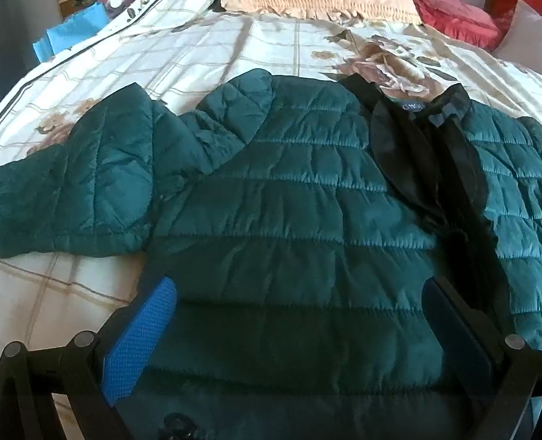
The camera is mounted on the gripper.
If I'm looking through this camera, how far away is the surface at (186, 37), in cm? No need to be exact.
53 cm.
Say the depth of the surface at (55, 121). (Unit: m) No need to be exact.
0.37 m.
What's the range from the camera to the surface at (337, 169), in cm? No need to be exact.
23 cm.
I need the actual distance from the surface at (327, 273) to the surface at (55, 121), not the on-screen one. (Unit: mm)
467 mm.
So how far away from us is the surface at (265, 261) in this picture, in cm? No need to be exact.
18 cm.
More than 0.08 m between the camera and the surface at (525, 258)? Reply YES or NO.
YES.
